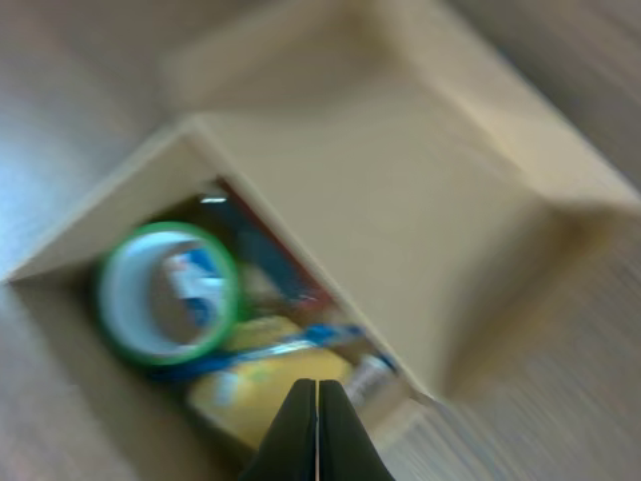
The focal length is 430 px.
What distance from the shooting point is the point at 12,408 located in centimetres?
32.3

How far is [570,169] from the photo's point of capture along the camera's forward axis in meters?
0.23

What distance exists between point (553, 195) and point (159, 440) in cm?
26.5

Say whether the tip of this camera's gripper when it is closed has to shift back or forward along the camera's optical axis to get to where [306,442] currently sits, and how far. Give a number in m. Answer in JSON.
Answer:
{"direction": "back", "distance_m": 0.029}

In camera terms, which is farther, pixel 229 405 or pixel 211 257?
pixel 211 257

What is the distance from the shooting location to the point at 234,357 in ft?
0.94

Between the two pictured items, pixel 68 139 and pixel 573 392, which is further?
pixel 68 139

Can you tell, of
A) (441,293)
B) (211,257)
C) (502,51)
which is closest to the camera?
(441,293)

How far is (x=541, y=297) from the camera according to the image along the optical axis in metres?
0.22

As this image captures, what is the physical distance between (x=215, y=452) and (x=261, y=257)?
0.13 meters

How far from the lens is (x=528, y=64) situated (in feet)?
1.05

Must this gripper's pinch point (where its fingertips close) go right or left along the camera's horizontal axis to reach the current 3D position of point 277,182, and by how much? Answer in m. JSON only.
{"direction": "left", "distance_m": 0.022}

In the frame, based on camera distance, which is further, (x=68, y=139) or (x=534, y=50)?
(x=68, y=139)

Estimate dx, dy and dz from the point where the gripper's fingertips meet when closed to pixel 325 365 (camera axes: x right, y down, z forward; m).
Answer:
(0.004, 0.049, 0.195)

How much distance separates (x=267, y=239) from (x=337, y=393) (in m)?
0.20

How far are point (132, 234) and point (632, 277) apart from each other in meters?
0.34

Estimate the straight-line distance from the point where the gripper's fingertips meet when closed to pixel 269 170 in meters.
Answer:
0.15

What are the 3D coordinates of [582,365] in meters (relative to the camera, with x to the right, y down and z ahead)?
(0.178, 0.085, 0.292)

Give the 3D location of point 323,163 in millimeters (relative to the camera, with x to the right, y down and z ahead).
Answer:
(2, -40, 228)

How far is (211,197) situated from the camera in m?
0.30

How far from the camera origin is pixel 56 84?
35.4cm

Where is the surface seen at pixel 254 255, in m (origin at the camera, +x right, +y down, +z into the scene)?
(-0.043, 0.010, 0.284)

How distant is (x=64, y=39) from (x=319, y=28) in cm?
24.8

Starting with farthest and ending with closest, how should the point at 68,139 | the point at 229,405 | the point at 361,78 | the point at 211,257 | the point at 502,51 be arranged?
1. the point at 68,139
2. the point at 502,51
3. the point at 211,257
4. the point at 229,405
5. the point at 361,78

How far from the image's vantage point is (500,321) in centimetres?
22.0

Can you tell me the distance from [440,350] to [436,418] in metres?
0.11

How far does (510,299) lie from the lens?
225 mm
